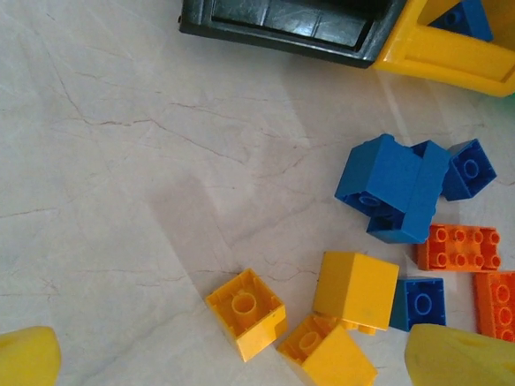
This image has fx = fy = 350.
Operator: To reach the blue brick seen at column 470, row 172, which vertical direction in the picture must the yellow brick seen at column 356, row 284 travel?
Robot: up
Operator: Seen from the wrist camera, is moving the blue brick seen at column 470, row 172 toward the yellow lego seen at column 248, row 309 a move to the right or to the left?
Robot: left
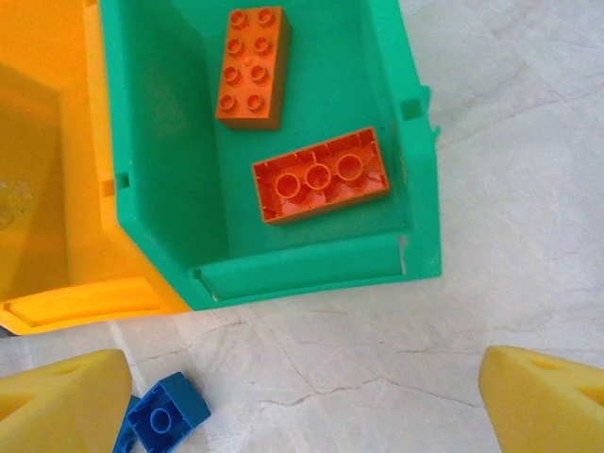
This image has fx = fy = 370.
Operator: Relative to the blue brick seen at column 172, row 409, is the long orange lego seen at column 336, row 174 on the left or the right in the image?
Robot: right
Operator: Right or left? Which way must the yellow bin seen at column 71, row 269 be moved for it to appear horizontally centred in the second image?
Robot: right
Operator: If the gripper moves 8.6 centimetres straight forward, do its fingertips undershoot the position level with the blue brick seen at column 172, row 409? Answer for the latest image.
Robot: no
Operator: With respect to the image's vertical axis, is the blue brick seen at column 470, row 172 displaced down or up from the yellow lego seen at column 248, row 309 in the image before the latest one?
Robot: up
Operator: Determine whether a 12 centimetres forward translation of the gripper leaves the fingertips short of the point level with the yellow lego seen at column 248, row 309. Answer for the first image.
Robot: no
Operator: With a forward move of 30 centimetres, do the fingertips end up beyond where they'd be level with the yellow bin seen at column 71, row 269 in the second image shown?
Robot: yes
